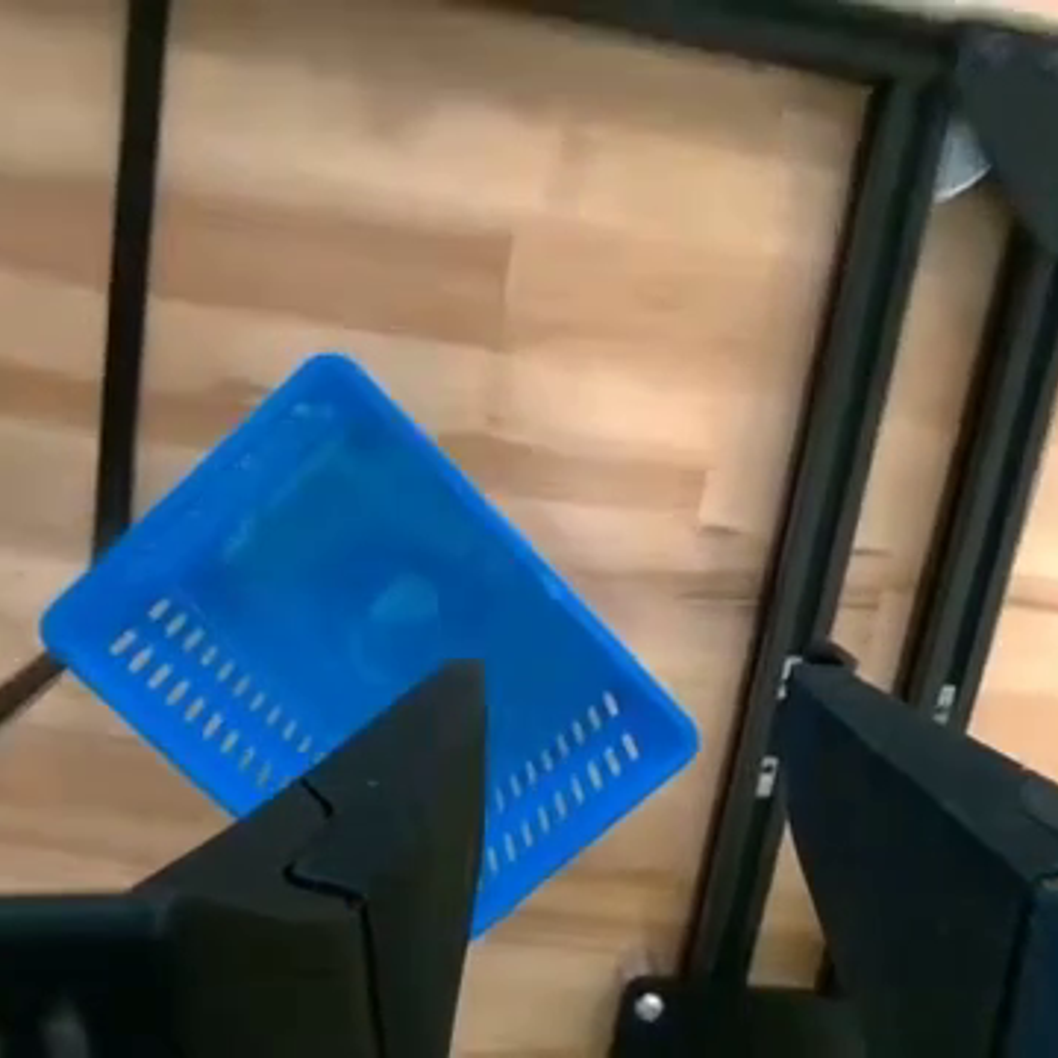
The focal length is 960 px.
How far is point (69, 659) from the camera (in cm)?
25.7
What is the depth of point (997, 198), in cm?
30.6
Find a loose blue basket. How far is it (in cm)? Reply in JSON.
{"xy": [362, 630], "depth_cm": 32.5}
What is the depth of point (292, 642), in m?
0.32
